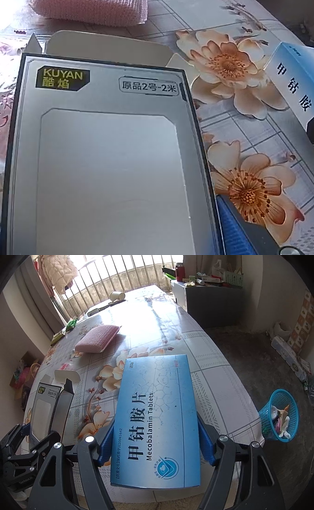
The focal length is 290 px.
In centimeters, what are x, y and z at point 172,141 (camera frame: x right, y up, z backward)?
(0.7, -0.6, -11.8)

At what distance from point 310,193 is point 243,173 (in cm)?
5.8

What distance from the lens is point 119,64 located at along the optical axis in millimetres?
131

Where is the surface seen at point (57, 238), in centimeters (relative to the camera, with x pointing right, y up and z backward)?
(-3.1, -3.6, -8.4)

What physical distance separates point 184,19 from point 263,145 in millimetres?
156

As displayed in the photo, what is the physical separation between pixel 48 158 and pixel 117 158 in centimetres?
2.6

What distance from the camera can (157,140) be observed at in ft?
0.381

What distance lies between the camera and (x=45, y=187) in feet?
0.300

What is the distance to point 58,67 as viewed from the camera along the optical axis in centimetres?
12.0

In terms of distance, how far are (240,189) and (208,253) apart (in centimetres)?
9.0

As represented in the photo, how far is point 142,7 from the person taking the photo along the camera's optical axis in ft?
0.830

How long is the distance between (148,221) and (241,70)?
0.193 meters

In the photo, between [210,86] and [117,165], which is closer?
[117,165]

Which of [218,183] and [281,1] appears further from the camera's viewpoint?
[281,1]

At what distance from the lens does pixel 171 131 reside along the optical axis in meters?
0.121

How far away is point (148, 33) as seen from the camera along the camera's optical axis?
256mm

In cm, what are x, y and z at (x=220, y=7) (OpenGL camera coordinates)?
(7.9, 14.2, -31.6)

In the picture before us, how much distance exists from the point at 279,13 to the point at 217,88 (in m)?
1.279

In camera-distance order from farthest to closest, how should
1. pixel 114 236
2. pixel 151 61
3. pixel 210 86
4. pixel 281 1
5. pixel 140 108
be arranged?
pixel 281 1, pixel 210 86, pixel 151 61, pixel 140 108, pixel 114 236

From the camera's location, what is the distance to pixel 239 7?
328 mm

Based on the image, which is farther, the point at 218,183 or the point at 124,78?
the point at 218,183

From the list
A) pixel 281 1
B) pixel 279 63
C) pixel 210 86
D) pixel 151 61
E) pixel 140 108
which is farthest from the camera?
pixel 281 1

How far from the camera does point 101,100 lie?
0.118 meters
